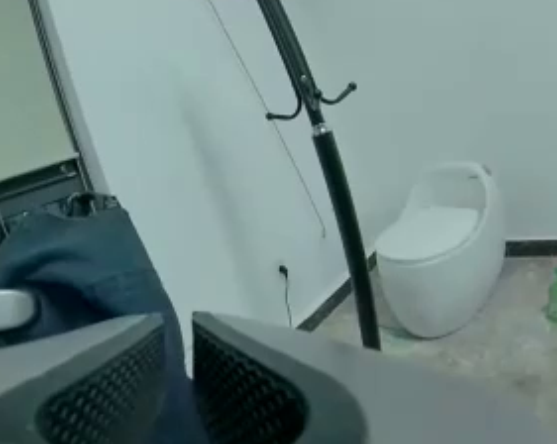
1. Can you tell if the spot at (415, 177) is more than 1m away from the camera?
yep
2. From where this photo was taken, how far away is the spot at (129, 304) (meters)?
I'd say 0.17m.
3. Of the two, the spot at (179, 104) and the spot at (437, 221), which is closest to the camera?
The spot at (179, 104) is closest.
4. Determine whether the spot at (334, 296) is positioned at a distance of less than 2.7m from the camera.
yep
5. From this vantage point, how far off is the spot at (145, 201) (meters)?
Its depth is about 0.98m.
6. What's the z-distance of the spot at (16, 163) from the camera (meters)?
Looks like 0.80m.
